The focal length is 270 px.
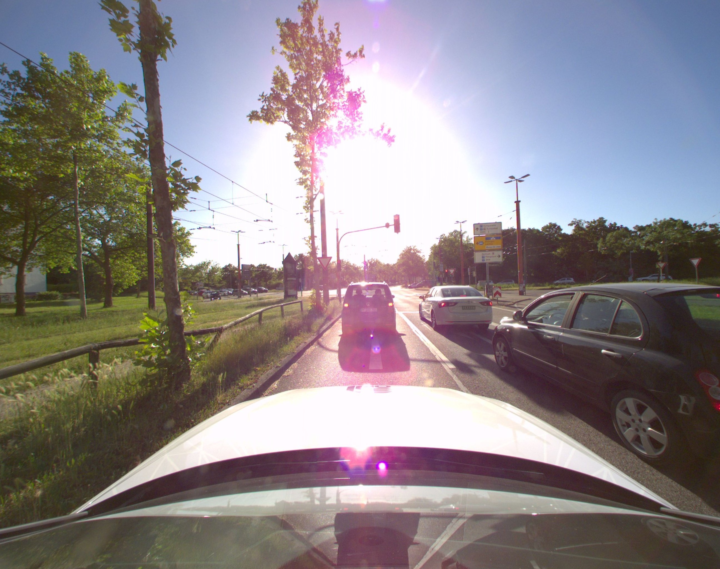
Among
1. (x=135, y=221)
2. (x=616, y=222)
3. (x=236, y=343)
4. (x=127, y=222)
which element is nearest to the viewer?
(x=236, y=343)

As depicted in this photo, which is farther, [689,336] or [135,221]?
[135,221]

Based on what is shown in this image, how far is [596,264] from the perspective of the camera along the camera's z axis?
58.9 m

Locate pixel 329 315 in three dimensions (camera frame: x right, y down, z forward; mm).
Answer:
(-1625, 1456, 12246)

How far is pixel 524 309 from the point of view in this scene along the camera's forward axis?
422 cm

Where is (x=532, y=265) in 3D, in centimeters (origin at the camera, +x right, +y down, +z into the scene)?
(3954, -410, 6378)

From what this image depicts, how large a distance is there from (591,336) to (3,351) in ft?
38.6

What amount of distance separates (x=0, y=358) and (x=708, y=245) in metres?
86.5

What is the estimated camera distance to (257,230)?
22679mm

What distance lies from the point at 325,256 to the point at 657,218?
41.0 metres

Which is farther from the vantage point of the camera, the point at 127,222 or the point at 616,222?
the point at 616,222

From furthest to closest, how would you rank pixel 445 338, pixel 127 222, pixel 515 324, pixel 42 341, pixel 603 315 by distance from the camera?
pixel 127 222, pixel 42 341, pixel 445 338, pixel 515 324, pixel 603 315

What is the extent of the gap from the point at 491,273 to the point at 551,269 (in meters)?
13.3

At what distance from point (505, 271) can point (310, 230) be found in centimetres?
6375

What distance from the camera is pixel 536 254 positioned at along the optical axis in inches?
2330

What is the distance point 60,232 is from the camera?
24.4 m

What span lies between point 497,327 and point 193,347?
5.02 meters

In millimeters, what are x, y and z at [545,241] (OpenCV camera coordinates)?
(39813, -9036, 59288)

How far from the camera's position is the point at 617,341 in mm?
2618

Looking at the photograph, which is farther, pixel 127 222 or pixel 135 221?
pixel 127 222

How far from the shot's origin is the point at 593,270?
59127 mm

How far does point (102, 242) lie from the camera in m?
26.1

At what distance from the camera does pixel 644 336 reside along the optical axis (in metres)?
2.33
